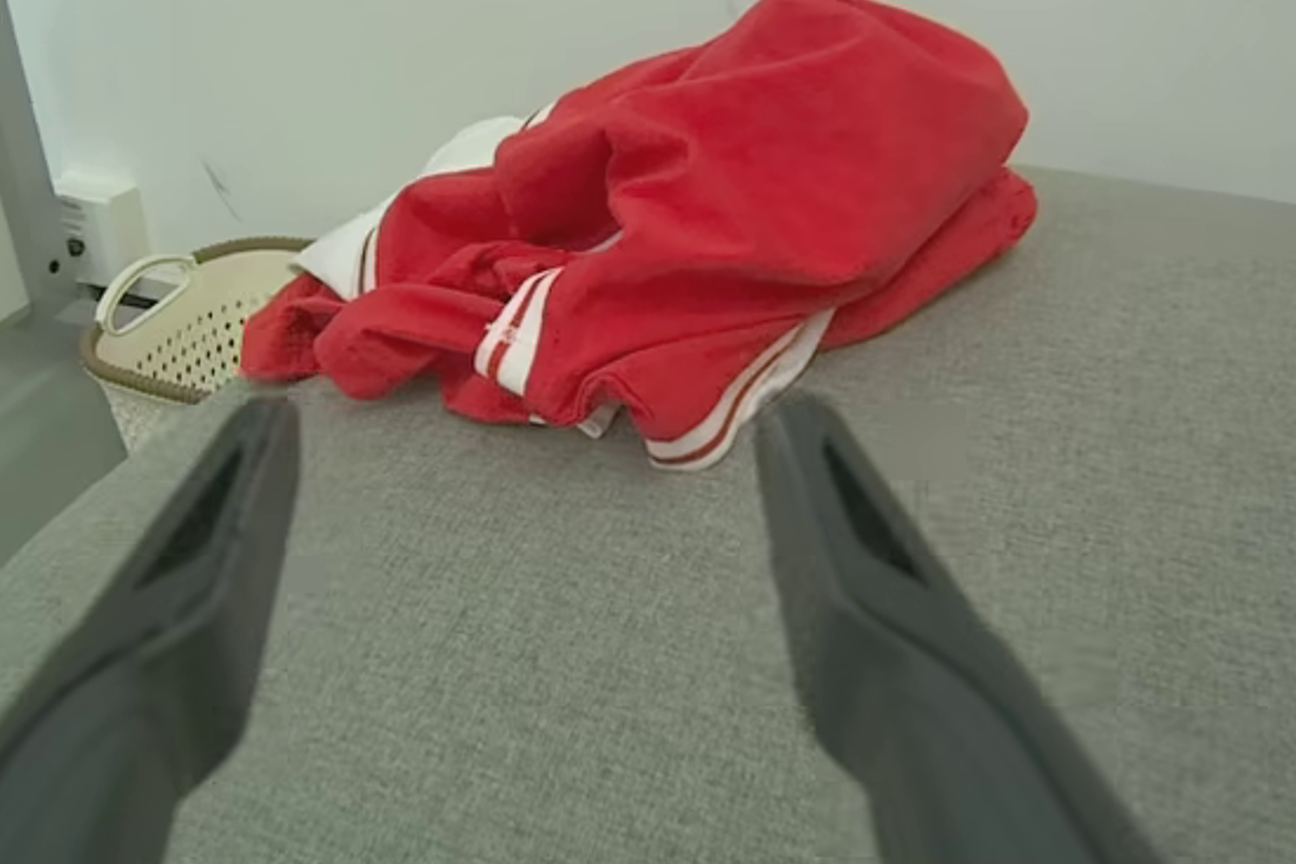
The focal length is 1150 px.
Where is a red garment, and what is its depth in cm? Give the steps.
Pixel: (759, 191)
Edge pixels: (443, 390), (1003, 69)
Apparent span = √((1003 − 443)² + (390 − 69)²) = 645 px
Physical span ≈ 19.5 cm
Distance from the camera = focal length × physical span ÷ apparent span = 1150 × 19.5 ÷ 645 = 34.8 cm
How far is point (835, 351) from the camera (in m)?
0.355
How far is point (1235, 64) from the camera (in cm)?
59.7
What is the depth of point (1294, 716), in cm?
23.1
